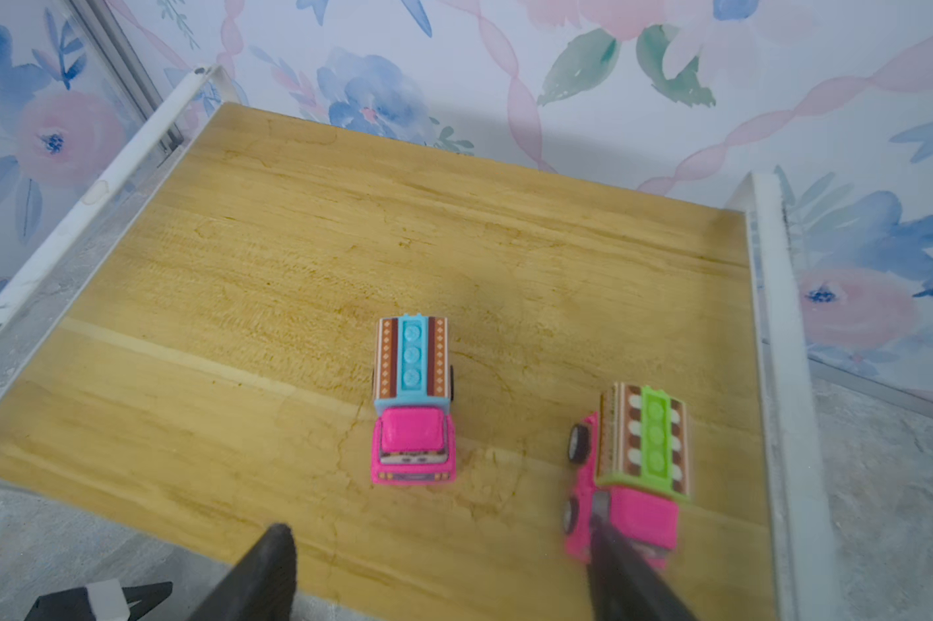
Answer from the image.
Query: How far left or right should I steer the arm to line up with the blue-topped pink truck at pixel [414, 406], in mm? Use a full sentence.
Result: To line the gripper up with the blue-topped pink truck at pixel [414, 406], it needs to move 7 mm to the left.
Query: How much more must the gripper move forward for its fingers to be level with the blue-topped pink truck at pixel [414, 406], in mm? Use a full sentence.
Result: Counting only the direction the gripper points, the blue-topped pink truck at pixel [414, 406] is ahead of the jaw tips by 51 mm.
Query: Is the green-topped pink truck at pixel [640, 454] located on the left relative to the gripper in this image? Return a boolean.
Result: False
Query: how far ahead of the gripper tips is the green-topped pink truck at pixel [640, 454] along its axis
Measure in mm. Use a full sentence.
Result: Moving straight along its axis, the tool tip reaches the level of the green-topped pink truck at pixel [640, 454] after 36 mm.
